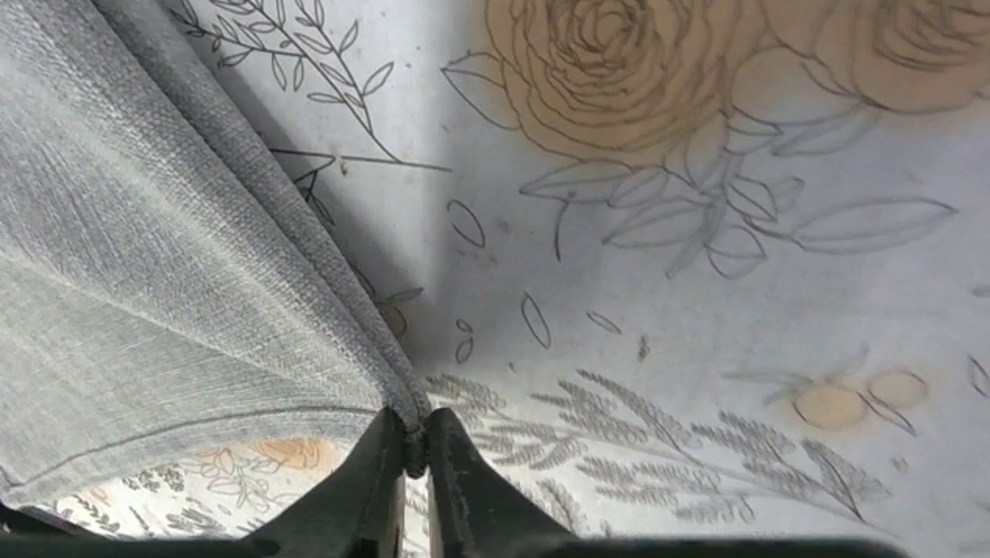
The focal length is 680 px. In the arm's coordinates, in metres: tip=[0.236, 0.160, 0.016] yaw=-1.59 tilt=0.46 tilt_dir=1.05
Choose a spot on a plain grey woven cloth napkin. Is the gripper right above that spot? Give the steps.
Plain grey woven cloth napkin: at (25, 197)
Where the gripper would land: (416, 422)
Error right in the image ≈ -0.113 m
Error up in the image ≈ 0.030 m
Image right, in the arm's axes = (cos(yaw), sin(yaw)) = (cos(-1.59), sin(-1.59)) = (-0.019, -1.000)
Image up, in the arm's axes = (-sin(yaw), cos(yaw)) = (1.000, -0.019)
Move = error right × image right + error up × image up = -0.113 × (-0.019, -1.000) + 0.030 × (1.000, -0.019) = (0.032, 0.112) m
New position = tip + move = (0.236, 0.160) + (0.032, 0.112) = (0.268, 0.272) m
Distance to move = √(0.032² + 0.112²) = 0.116 m
Lined up (within 0.02 m)? 0.116 ≥ 0.02, so no
